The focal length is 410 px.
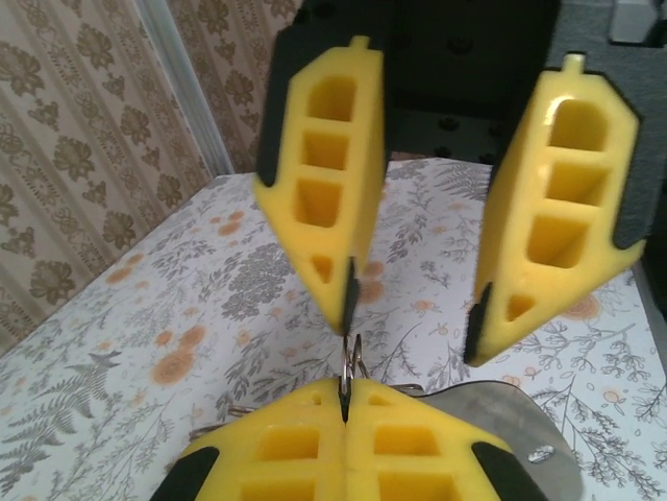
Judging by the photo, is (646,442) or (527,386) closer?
(646,442)

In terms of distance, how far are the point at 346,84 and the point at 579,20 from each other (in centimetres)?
4.9

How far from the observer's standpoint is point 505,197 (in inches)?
3.55

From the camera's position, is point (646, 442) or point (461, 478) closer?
point (461, 478)

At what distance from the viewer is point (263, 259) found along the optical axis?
22.03 inches

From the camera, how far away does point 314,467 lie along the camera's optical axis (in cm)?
6.0

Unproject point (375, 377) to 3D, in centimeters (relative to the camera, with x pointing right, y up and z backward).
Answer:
(3.4, -11.0, -35.5)

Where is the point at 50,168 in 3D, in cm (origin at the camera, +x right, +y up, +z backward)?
(-43.4, 12.5, -60.9)

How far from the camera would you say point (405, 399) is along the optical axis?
8.0cm

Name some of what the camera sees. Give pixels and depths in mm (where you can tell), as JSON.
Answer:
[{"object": "keyring", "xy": [353, 359]}, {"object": "worktop", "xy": [125, 344], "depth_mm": 477}]

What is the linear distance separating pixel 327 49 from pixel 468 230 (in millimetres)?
441

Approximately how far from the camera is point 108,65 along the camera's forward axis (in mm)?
695

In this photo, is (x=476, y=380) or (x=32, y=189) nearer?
(x=476, y=380)

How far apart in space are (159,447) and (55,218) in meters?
0.444

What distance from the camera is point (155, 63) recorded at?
784 millimetres

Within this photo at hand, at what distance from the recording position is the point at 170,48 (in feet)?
2.580

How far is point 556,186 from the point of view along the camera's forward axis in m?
0.087

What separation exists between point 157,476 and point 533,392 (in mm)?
304
